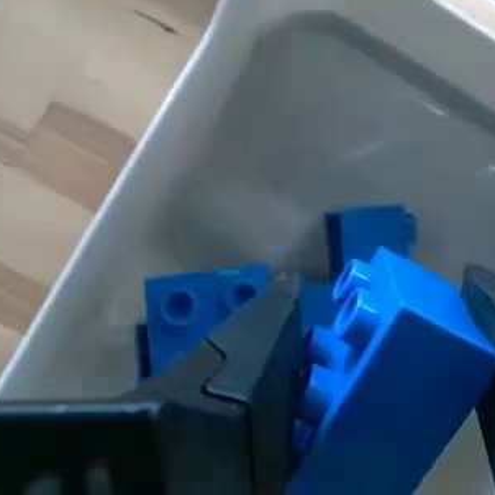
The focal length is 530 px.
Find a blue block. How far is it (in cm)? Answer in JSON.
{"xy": [404, 363], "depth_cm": 7.9}
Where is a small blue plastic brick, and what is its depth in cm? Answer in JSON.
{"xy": [371, 227], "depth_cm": 15.8}
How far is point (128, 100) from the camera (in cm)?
17.9
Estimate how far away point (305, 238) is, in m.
0.18
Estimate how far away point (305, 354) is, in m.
0.10
